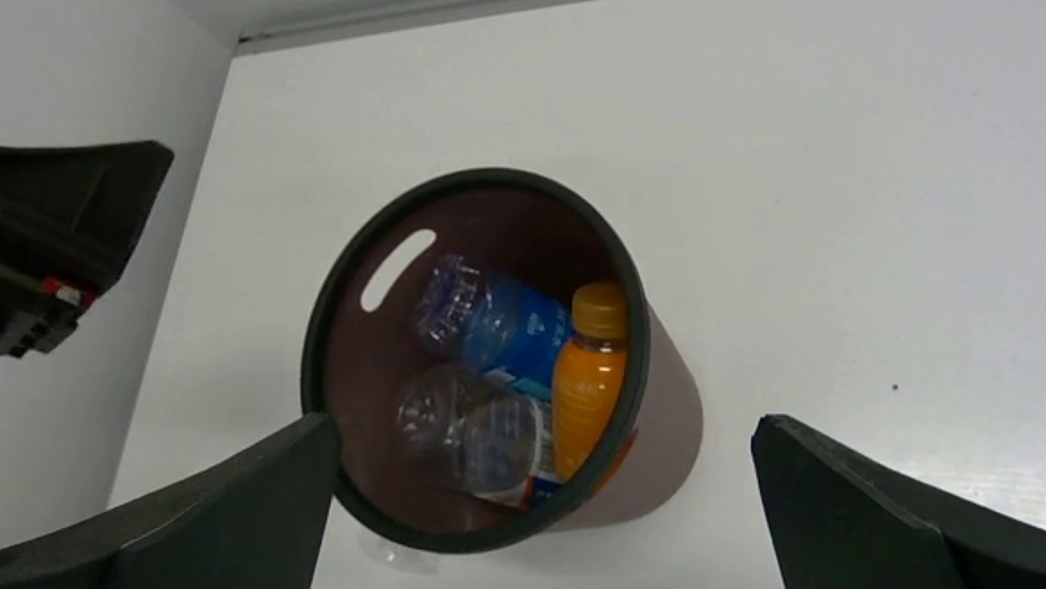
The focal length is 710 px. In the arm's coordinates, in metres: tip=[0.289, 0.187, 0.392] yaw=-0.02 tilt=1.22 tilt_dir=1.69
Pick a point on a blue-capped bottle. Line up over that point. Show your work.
Blue-capped bottle: pixel (481, 319)
Going straight down, the gripper lands at: (762, 531)
Offset right in the image ≈ -0.125 m
Offset up in the image ≈ 0.115 m
Image right, in the arm's axes = (cos(yaw), sin(yaw)) = (cos(-0.02), sin(-0.02)) = (1.000, -0.020)
Image up, in the arm's axes = (-sin(yaw), cos(yaw)) = (0.020, 1.000)
Move = offset right × image right + offset up × image up = -0.125 × (1.000, -0.020) + 0.115 × (0.020, 1.000) = (-0.123, 0.118) m
Goal = tip + move = (0.289, 0.187) + (-0.123, 0.118) = (0.166, 0.305) m
Distance to move = √((-0.123)² + 0.118²) = 0.170 m
Already lined up (within 0.02 m)? 0.170 ≥ 0.02, so no
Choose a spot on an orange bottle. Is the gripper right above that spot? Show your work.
Orange bottle: pixel (592, 357)
Going straight down, the gripper lands at: (762, 531)
Offset right in the image ≈ -0.062 m
Offset up in the image ≈ 0.087 m
Image right, in the arm's axes = (cos(yaw), sin(yaw)) = (cos(-0.02), sin(-0.02)) = (1.000, -0.020)
Image up, in the arm's axes = (-sin(yaw), cos(yaw)) = (0.020, 1.000)
Move = offset right × image right + offset up × image up = -0.062 × (1.000, -0.020) + 0.087 × (0.020, 1.000) = (-0.060, 0.088) m
Goal = tip + move = (0.289, 0.187) + (-0.060, 0.088) = (0.229, 0.275) m
Distance to move = √((-0.060)² + 0.088²) = 0.107 m
Lined up (within 0.02 m)? 0.107 ≥ 0.02, so no
